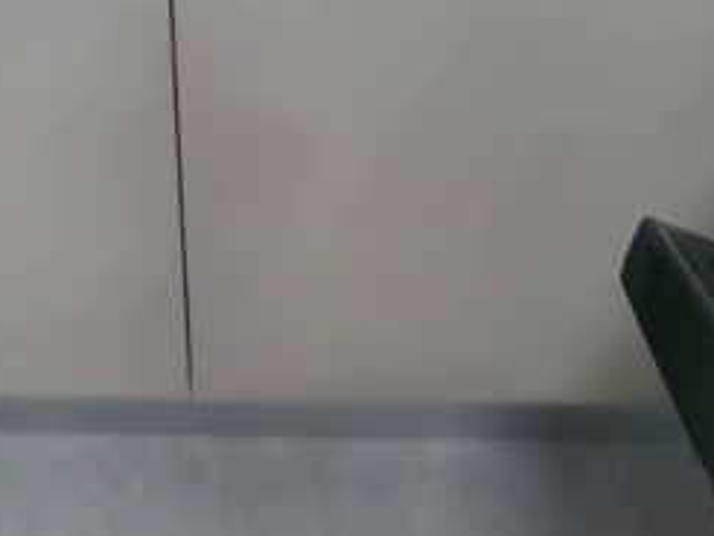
How much greater is the camera distance to point 266,240 than to point 80,65? Answer: 11.9 cm.
What's the depth to the cupboard doors at 447,39? Answer: 62.5 cm.
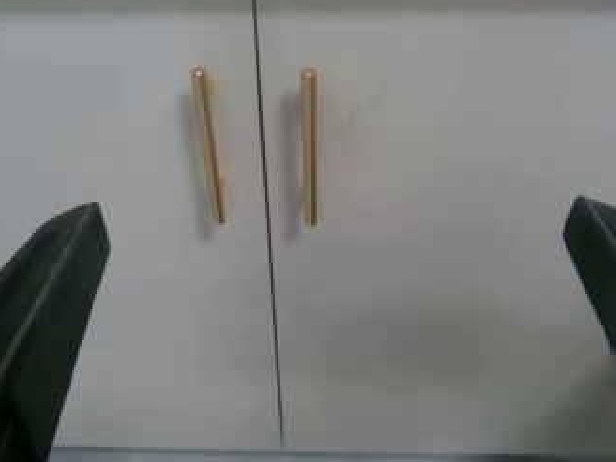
What's the depth to the cabinet doors at 256,279? Answer: 65.0 cm.
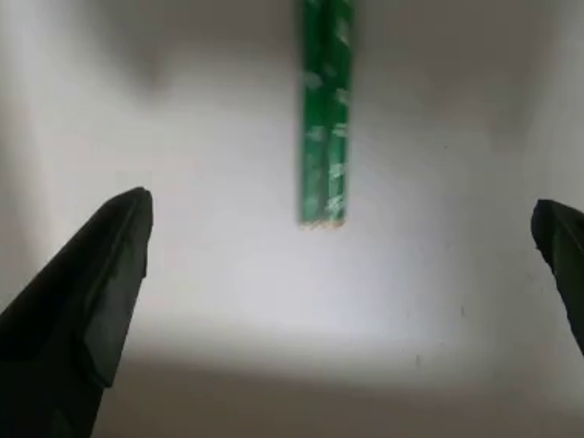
What's the depth to the chopsticks at 328,117? Answer: 14.6 cm.
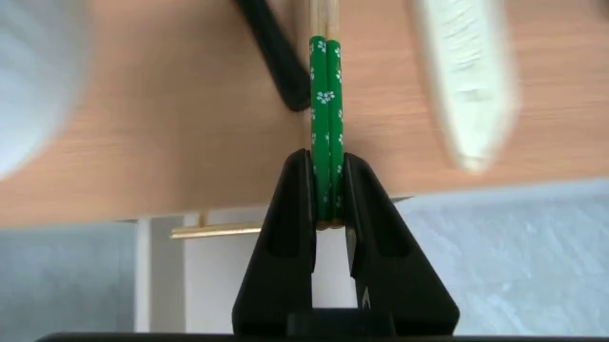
What's the depth to point 463,276? Answer: 94.6 cm.
